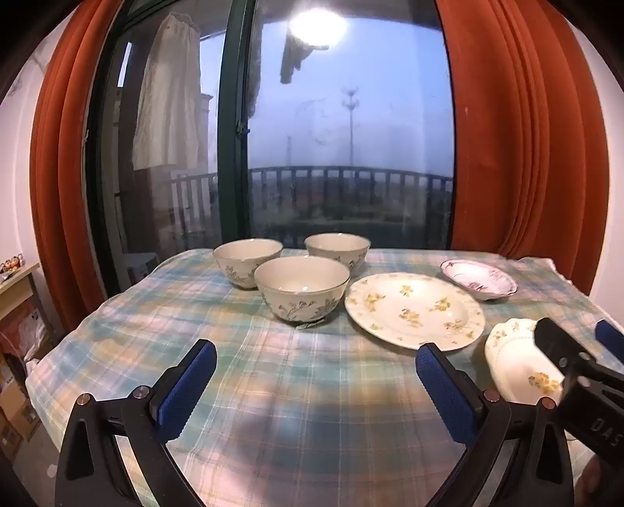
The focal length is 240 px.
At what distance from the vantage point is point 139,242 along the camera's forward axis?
1032 millimetres

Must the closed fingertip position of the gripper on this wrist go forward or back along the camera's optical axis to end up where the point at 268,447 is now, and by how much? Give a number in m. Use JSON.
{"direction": "forward", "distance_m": 0.025}

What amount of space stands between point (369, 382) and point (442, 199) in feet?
2.328

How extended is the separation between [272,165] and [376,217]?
37.9cm

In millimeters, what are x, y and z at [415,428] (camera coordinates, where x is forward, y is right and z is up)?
(166, 89, -138)

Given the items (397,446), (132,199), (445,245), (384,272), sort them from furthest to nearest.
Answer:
(132,199) → (445,245) → (384,272) → (397,446)

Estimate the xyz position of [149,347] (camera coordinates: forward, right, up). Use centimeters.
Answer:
(25.2, -21.8, -9.9)

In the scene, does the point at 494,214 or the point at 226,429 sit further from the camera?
the point at 494,214

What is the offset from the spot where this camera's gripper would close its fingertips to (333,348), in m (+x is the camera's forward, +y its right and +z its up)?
(0.144, 0.023, -0.056)

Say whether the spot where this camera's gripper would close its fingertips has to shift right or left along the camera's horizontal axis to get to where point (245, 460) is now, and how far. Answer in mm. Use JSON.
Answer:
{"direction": "left", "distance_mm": 55}

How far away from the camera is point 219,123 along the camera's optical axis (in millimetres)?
603

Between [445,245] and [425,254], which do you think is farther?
[445,245]

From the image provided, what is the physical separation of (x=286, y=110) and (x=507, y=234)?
0.771 metres

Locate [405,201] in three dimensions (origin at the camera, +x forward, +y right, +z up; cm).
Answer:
(72.4, 29.7, 23.4)

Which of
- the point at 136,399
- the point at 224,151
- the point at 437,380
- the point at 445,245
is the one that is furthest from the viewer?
the point at 445,245

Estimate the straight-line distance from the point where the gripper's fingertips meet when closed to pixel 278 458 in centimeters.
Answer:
11.6

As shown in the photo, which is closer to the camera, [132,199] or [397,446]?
[397,446]

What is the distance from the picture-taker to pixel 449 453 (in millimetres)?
134

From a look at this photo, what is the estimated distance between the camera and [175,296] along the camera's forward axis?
38.2 cm

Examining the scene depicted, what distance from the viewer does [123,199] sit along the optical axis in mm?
901

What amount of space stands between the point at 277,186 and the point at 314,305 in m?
0.582

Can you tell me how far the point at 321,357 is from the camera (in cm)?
26.2

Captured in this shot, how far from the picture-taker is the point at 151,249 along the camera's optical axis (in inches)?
41.45

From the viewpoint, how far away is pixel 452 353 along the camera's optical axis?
0.251m

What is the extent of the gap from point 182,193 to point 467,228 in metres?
1.049

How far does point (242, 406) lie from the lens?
7.59 inches

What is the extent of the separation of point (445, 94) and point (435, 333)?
78.1 centimetres
